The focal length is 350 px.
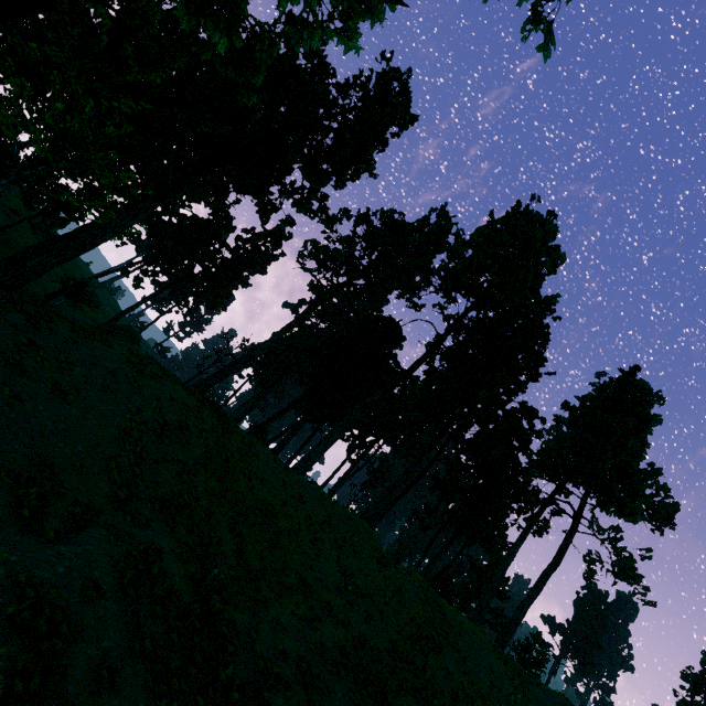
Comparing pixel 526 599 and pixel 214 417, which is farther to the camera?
pixel 526 599

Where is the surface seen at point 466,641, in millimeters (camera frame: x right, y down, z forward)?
(6571, 16765, 20516)

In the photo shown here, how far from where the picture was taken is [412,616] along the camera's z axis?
1936 cm

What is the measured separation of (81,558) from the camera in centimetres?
896

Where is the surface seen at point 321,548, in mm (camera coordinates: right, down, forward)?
(-1744, 10860, 19578)

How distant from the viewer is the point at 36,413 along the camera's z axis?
11570 millimetres

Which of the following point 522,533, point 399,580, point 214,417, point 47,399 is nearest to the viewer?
point 47,399

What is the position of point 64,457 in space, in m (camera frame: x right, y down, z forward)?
(-9.36, 3.38, 11.45)

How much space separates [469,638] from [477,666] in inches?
58.5

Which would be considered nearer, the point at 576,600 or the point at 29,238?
the point at 29,238

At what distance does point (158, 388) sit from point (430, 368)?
26.1m

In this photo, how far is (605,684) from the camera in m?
77.9

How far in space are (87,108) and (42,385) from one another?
1950cm

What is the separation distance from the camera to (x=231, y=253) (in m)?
48.4

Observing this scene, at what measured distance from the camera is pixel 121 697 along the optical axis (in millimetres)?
7227

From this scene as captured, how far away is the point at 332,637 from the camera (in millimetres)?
13930

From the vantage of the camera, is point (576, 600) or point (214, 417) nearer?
point (214, 417)

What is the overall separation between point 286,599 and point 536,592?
53029 mm

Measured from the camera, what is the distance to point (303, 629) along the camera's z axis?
518 inches

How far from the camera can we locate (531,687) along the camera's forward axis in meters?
20.3

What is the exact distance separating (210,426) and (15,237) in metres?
46.0

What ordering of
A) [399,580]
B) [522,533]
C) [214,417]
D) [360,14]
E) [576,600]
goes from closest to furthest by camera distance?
[360,14]
[214,417]
[399,580]
[522,533]
[576,600]

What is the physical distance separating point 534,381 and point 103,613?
30583 mm
